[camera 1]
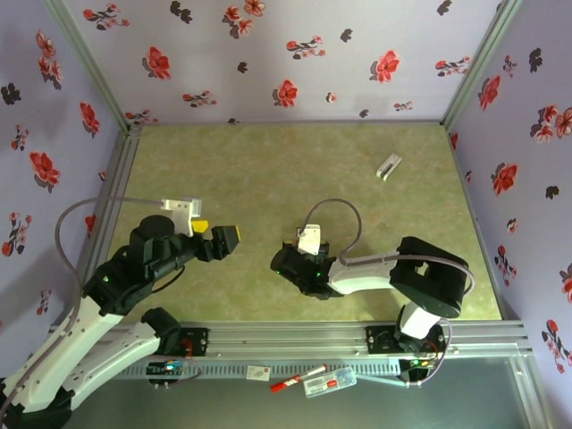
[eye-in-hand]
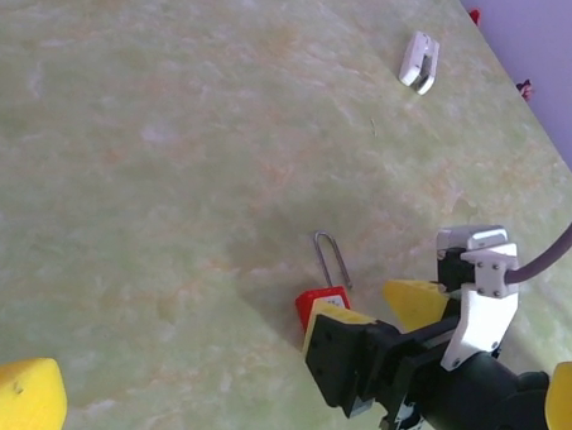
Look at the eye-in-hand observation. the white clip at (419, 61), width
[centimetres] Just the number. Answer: 4.5
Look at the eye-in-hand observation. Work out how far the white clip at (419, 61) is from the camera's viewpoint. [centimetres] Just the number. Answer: 64.8
